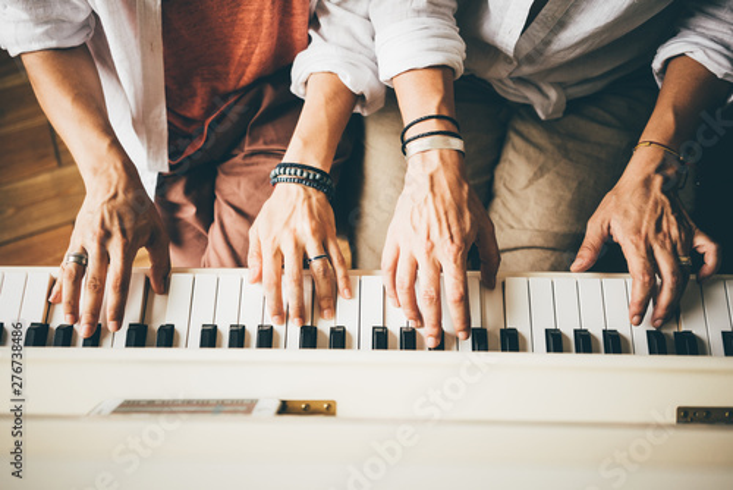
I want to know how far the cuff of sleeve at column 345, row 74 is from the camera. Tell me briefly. Maybe 51.5cm.
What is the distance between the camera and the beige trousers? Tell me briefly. Looks like 62.0cm.
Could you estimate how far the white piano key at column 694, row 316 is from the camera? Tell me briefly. Looks like 44.1cm.
